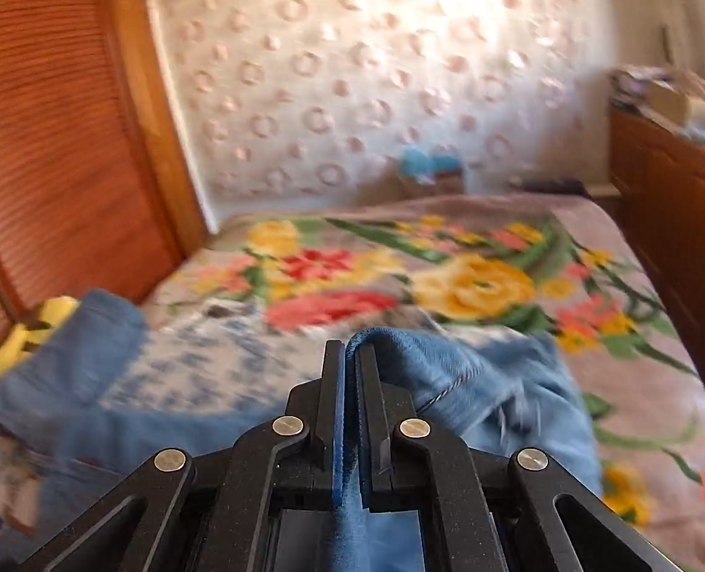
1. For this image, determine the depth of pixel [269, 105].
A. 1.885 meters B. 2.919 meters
A
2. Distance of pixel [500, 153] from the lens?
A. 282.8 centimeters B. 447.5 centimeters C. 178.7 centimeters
C
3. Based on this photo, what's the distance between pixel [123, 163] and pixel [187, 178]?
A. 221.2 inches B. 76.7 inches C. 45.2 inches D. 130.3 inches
C
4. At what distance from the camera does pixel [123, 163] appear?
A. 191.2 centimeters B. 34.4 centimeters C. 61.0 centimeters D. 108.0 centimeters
D
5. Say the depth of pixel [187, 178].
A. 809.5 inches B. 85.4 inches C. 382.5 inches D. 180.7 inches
B
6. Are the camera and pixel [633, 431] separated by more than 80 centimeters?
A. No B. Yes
A
